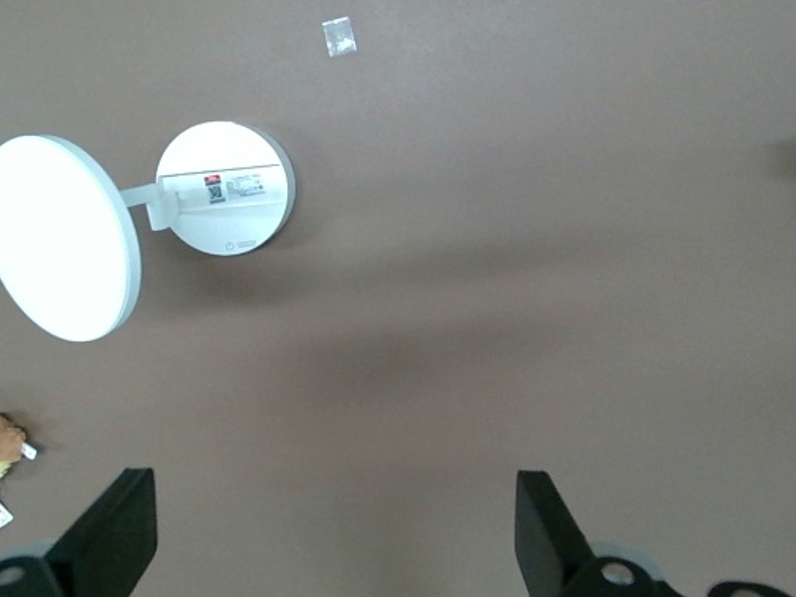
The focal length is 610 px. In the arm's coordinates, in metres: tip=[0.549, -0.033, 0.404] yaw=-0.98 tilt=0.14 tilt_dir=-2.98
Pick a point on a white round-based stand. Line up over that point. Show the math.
White round-based stand: pixel (57, 223)
Going straight down, the gripper lands at: (391, 223)
Gap right in the image ≈ -0.174 m
Gap up in the image ≈ 0.043 m
Image right, in the arm's axes = (cos(yaw), sin(yaw)) = (cos(-0.98), sin(-0.98)) = (0.557, -0.830)
Image up, in the arm's axes = (-sin(yaw), cos(yaw)) = (0.830, 0.557)
Move = gap right * image right + gap up * image up = -0.174 * (0.557, -0.830) + 0.043 * (0.830, 0.557) = (-0.061, 0.168) m
New position = tip + move = (0.549, -0.033) + (-0.061, 0.168) = (0.488, 0.135) m
Distance to move = sqrt((-0.061)^2 + 0.168^2) = 0.179 m
Lined up before the move (within 0.02 m)? 0.179 >= 0.02, so no
